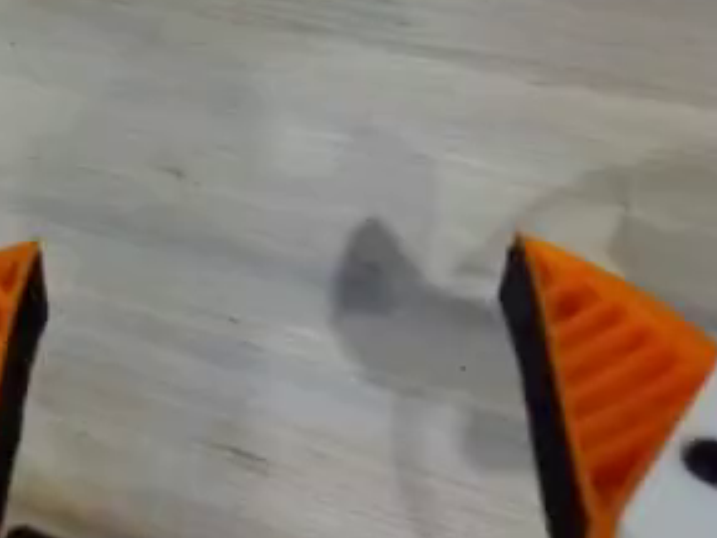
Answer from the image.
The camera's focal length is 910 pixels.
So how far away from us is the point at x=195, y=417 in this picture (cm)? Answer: 44.3 cm
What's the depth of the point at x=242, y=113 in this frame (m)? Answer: 0.426 m
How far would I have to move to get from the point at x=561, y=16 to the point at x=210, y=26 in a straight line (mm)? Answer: 160 mm
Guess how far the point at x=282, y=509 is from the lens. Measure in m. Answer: 0.439 m
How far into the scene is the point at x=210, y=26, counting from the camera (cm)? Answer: 42.5 cm
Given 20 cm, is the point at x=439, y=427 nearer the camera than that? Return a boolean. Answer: False
